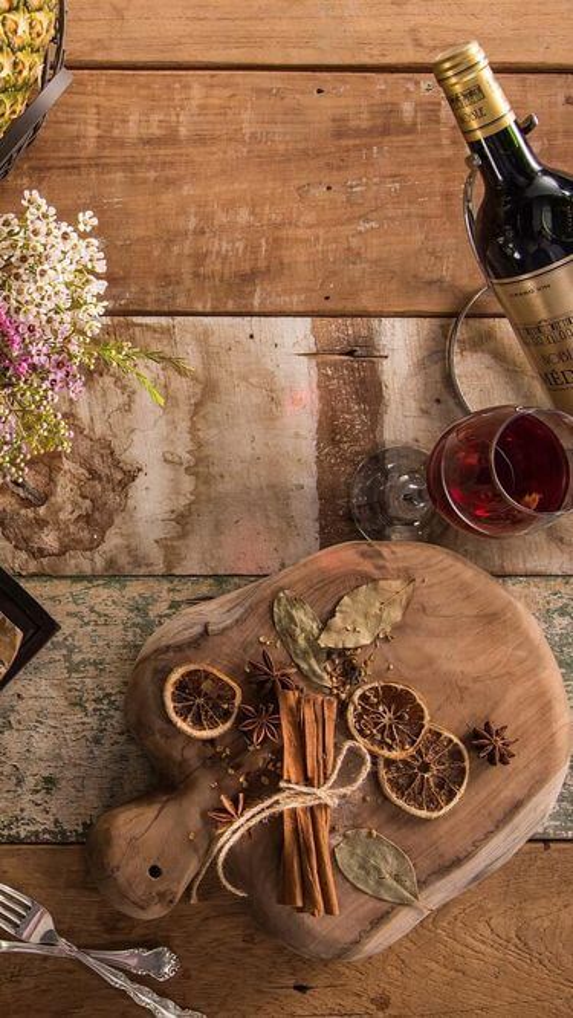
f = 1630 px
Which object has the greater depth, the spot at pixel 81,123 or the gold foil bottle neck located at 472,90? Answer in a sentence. Comparing the spot at pixel 81,123 with the gold foil bottle neck located at 472,90, the object at greater depth is the spot at pixel 81,123.
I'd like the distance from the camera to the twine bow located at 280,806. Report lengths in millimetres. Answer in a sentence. Looking through the camera, the twine bow located at 280,806 is about 993 mm away.
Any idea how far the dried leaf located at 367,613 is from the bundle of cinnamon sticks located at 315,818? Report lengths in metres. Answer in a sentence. The vector from the dried leaf located at 367,613 to the bundle of cinnamon sticks located at 315,818 has a length of 0.131 m.
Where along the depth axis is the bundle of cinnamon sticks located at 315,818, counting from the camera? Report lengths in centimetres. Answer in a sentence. The z-distance from the camera to the bundle of cinnamon sticks located at 315,818 is 100.2 cm.
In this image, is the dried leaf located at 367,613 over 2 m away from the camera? No.
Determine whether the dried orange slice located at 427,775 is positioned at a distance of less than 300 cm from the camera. Yes.
